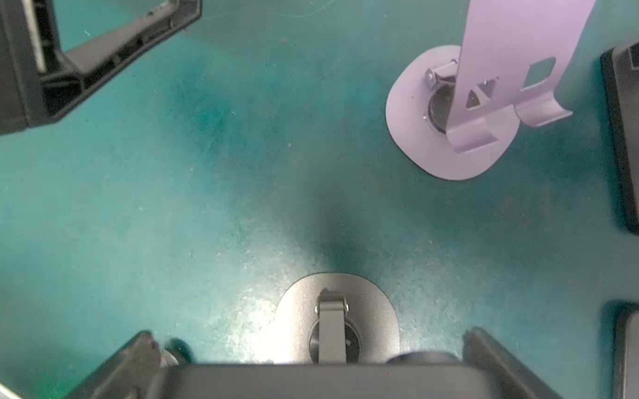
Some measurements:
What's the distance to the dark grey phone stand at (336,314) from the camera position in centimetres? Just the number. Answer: 19.7
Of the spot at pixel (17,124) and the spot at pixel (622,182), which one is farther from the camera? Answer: spot at pixel (622,182)
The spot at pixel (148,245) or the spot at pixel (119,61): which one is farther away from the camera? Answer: spot at pixel (148,245)
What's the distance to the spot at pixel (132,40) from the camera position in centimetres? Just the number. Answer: 11.2
